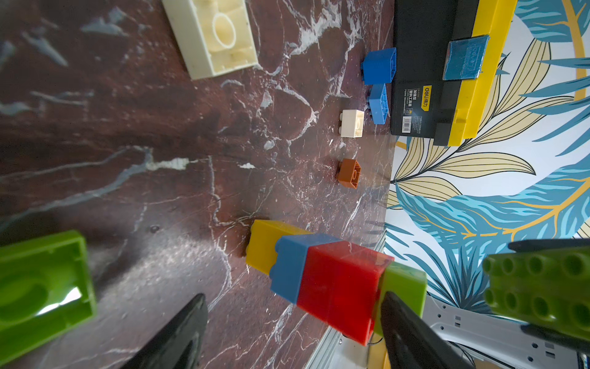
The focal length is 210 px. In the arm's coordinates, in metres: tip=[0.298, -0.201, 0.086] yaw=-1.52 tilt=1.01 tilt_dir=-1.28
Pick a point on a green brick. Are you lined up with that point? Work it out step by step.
Green brick: pixel (537, 291)
Going straight down, the gripper lands at: (202, 252)
Gap right in the image ≈ 0.070 m
Gap up in the image ≈ -0.001 m
Image right, in the arm's axes = (cos(yaw), sin(yaw)) = (cos(-1.52), sin(-1.52)) = (0.051, -0.999)
Image up, in the arm's axes = (-sin(yaw), cos(yaw)) = (0.999, 0.051)
Move = gap right * image right + gap up * image up = 0.070 * (0.051, -0.999) + (-0.001) * (0.999, 0.051) = (0.003, -0.070) m
Target = tip + move = (0.298, -0.201) + (0.003, -0.070) = (0.301, -0.271) m
Distance to move = sqrt(0.003^2 + (-0.070)^2) = 0.070 m
Lined up (within 0.02 m)? 0.070 >= 0.02, so no
